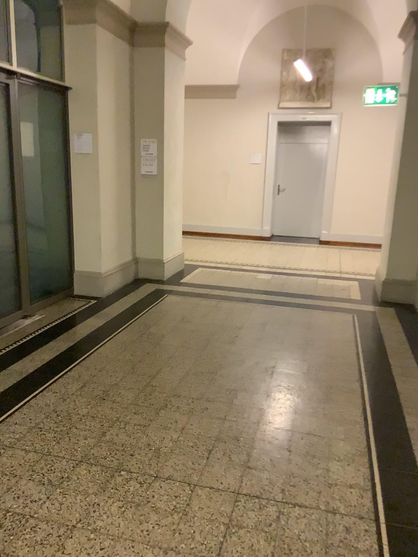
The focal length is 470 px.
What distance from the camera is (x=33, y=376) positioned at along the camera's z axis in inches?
128

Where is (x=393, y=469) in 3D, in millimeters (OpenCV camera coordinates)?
(931, 966, 2402)

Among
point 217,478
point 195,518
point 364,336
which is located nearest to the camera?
point 195,518

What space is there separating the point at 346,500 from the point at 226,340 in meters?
1.99

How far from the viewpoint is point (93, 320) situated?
4.39 meters

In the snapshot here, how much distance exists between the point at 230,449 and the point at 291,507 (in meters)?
0.49

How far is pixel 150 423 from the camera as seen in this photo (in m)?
2.74

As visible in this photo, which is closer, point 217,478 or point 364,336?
point 217,478

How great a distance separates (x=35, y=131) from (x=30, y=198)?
626 millimetres

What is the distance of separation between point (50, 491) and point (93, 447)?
0.36 metres

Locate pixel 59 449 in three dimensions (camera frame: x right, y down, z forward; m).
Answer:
(-0.77, 0.88, 2.45)

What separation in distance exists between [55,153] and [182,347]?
246 centimetres

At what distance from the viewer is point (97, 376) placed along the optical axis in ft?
10.8

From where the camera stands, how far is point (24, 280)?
446 centimetres

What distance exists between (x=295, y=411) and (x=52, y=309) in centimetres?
275

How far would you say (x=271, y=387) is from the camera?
3226 millimetres

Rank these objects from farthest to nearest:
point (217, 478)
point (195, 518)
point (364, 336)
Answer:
1. point (364, 336)
2. point (217, 478)
3. point (195, 518)

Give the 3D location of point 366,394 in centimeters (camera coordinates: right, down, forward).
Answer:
(105, 77, 316)

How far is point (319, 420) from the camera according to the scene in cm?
282

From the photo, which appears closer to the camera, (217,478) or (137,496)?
(137,496)

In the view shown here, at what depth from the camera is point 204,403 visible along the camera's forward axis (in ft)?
9.82

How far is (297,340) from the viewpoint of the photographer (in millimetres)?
4071
